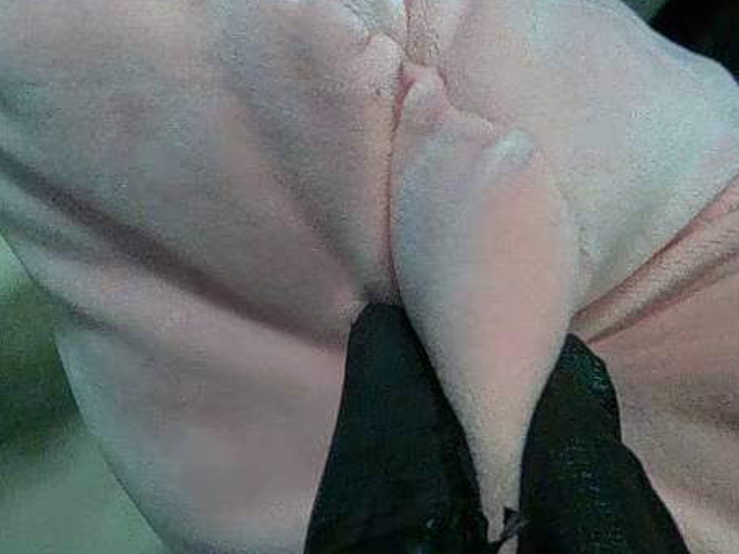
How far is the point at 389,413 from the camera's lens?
64mm

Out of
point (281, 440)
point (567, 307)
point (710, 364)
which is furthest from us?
point (281, 440)

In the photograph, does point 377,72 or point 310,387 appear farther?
point 310,387

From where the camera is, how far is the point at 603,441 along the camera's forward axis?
0.061 m

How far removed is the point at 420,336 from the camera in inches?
2.80

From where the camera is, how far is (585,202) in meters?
0.099

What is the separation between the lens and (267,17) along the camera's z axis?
0.089 metres

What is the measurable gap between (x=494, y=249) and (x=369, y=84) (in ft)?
0.102

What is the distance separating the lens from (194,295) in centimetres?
11.1

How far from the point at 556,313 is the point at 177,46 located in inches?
2.44

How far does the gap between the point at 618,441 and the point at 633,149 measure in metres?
0.055

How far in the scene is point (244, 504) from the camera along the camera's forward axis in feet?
0.387

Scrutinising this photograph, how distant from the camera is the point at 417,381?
6.6cm

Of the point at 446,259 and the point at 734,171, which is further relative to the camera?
the point at 734,171

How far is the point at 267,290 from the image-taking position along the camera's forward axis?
10.3 cm

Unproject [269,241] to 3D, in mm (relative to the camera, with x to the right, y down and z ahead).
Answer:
(-15, -5, 99)

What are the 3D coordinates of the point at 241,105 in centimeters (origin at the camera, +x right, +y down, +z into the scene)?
(-1.7, -2.3, 9.1)

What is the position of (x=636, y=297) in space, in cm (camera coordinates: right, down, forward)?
(4.3, 0.3, 10.6)

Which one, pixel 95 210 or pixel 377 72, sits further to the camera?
pixel 95 210

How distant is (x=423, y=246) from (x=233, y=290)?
0.140 feet

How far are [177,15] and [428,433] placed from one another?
66 millimetres

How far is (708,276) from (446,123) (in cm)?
5.4

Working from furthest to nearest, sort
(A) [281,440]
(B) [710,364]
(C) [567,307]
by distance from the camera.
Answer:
(A) [281,440]
(B) [710,364]
(C) [567,307]
